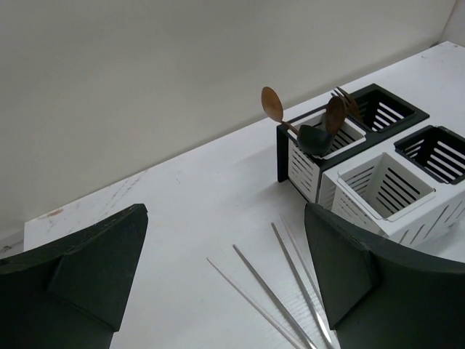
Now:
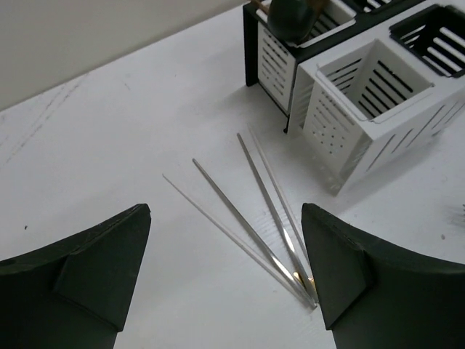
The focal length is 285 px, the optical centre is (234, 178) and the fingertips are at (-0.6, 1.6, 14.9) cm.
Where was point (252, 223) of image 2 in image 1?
[286, 305]
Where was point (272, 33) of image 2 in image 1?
[301, 148]
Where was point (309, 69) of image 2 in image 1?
[331, 176]
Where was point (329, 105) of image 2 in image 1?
[348, 202]
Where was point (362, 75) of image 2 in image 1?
[377, 178]
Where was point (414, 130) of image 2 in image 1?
[426, 225]
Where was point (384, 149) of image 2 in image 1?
[401, 241]
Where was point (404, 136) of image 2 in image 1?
[417, 230]
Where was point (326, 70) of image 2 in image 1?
[345, 177]
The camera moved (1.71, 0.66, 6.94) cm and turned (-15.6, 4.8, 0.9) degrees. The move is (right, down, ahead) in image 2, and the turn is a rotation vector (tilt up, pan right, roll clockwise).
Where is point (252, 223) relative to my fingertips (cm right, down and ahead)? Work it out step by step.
Match in image 1: (286, 305)
Lens distortion: small
Without the rotation = (286, 305) rotated by (15.6, -4.8, -0.9) degrees = (260, 219)
Shift in x = 260 - 252 = 8 px, too small to triangulate
Depth ≈ 34.8 cm
Right of the camera = (x - centre x) * depth / focal length = (252 - 234) * 34.8 / 285 = 2.2 cm
Down from the camera = (y - centre y) * depth / focal length = (223 - 178) * 34.8 / 285 = 5.5 cm
From the fingertips = (right, down, depth) - fingertips = (2.2, 5.5, 34.8) - (-0.6, 1.6, 14.9) = (2.8, 3.9, 19.9) cm
Would the fingertips close on that exact spot? no
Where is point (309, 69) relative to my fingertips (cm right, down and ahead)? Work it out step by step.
Match in image 1: (331, 176)
Lens distortion: small
Without the rotation = (331, 176) rotated by (15.6, -4.8, -0.9) degrees = (308, 96)
Shift in y = 96 - 69 = 27 px
Pixels from centre = 96 - 178 = -82 px
Depth = (focal length * move down - pixels from centre * move ahead) / shift = (285 * 0.66 - (-82) * 6.94) / 27 = (188.1 - (-569.08)) / 27 = 757.18 / 27 = 28.0 cm
Right of the camera = (x - centre x) * depth / focal length = (309 - 234) * 28.0 / 285 = 7.4 cm
Down from the camera = (y - centre y) * depth / focal length = (69 - 178) * 28.0 / 285 = -10.7 cm
From the fingertips = (right, down, depth) - fingertips = (7.4, -10.7, 28.0) - (-0.6, 1.6, 14.9) = (8.0, -12.3, 13.1) cm
Would the fingertips close on that exact spot? no
